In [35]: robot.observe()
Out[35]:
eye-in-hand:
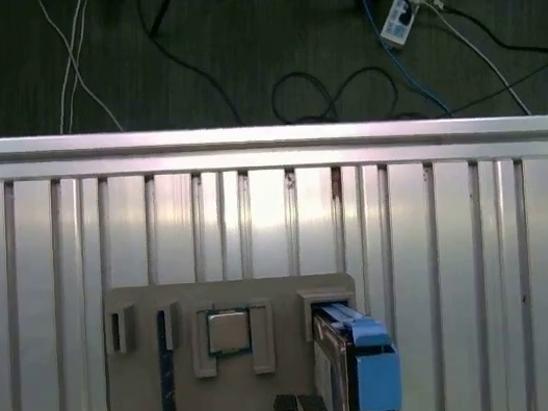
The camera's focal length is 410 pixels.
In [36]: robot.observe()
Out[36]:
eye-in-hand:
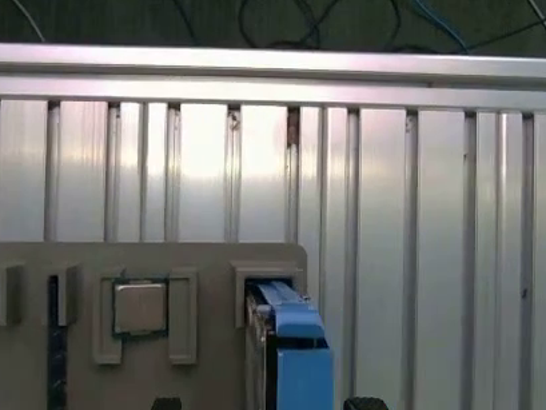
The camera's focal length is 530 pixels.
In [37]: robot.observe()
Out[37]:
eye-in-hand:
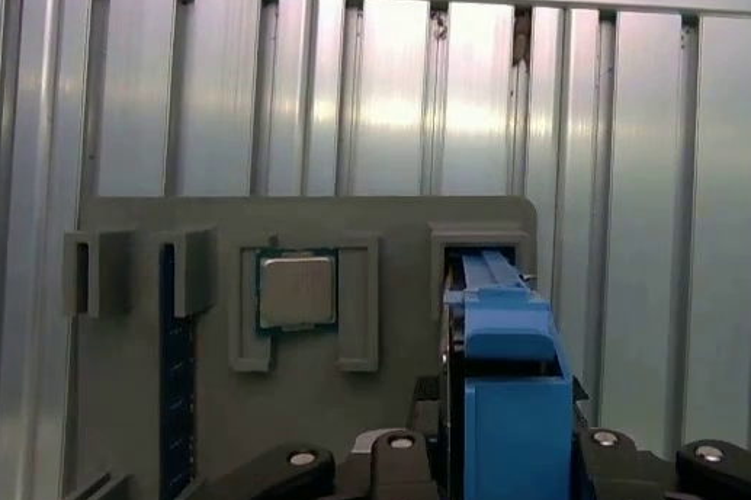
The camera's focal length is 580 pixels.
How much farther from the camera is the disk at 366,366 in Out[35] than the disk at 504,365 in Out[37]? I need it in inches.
2.9 inches.
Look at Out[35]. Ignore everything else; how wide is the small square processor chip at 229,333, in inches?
1.3 inches.
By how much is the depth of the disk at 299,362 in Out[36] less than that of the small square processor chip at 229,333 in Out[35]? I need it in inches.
5.5 inches.
